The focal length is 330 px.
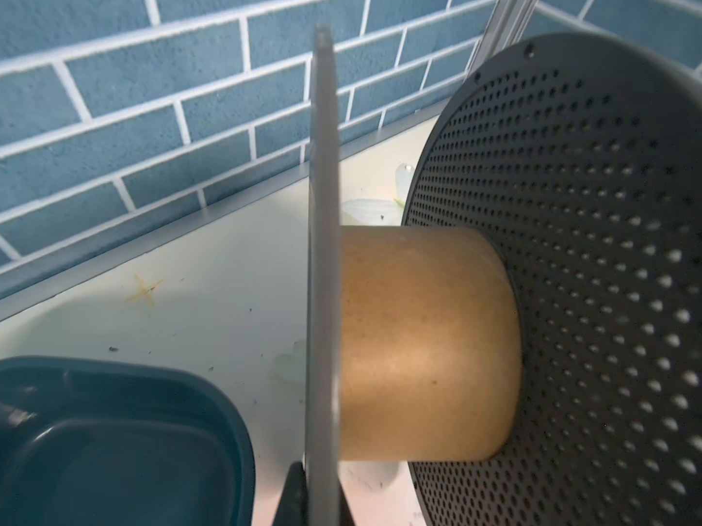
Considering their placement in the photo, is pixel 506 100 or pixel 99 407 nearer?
pixel 506 100

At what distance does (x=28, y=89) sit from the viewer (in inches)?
7.02

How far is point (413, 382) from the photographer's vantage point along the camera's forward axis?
91 millimetres

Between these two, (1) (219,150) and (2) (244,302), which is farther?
(1) (219,150)

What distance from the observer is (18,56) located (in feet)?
0.551

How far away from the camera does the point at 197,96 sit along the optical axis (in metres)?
0.253

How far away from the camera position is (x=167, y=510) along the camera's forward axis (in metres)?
0.166

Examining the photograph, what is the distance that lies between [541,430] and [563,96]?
0.077 m

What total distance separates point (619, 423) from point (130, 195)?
1.048 ft

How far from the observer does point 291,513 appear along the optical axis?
66 mm

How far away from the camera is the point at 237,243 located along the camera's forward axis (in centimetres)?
28.2

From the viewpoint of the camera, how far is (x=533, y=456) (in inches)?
3.45

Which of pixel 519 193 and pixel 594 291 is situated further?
pixel 519 193

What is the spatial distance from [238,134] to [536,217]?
0.906 ft

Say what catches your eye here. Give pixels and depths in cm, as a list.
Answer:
- dark teal tub (58, 448): 17.1 cm

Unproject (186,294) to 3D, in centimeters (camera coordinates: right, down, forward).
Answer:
(-13.2, 2.3, 24.4)

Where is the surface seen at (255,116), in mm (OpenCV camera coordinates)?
(-90, -125, 301)

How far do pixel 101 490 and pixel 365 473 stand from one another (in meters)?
0.157
